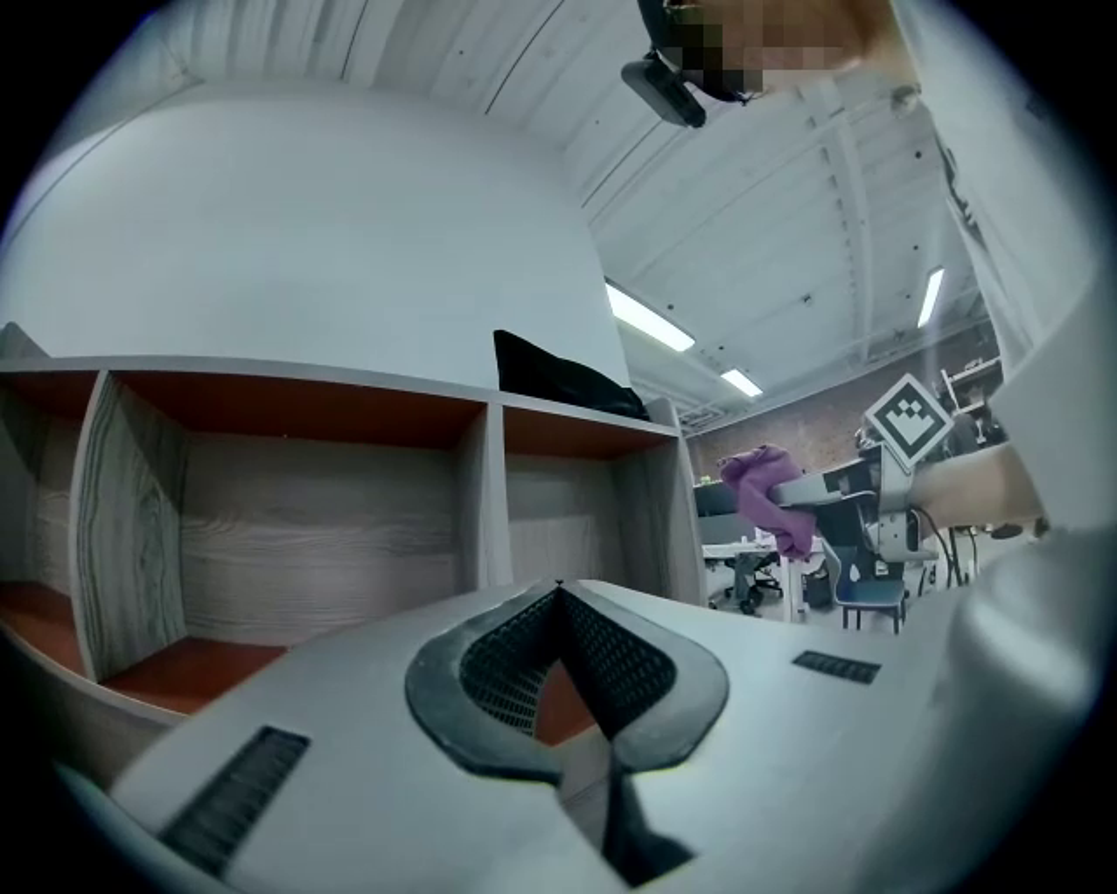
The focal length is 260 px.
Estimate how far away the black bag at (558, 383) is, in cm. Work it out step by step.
Physical span ≈ 17.6 cm
Endpoints: (497, 357), (636, 418)
Span in pixels = √((636 − 497)² + (418 − 357)²) = 152 px
Distance from the camera = focal length × physical span ÷ span in pixels = 260 × 17.6 ÷ 152 = 30.1 cm
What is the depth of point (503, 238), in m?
0.465
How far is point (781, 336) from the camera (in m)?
2.516
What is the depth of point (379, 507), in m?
0.236
